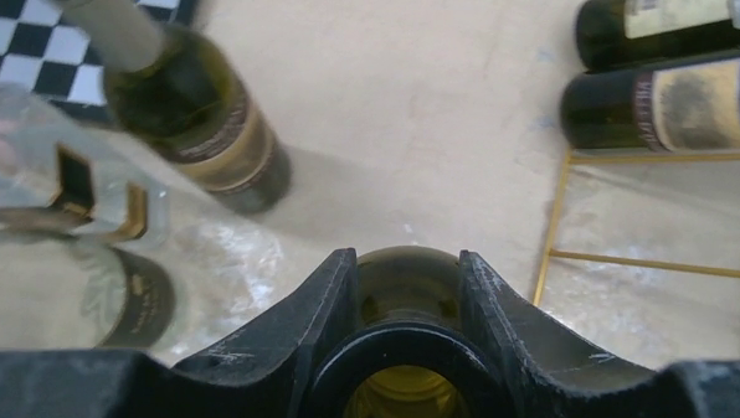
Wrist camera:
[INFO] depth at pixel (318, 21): 533 mm
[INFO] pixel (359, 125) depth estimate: 504 mm
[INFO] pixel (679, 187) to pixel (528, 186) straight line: 140 mm
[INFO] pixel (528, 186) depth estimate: 478 mm
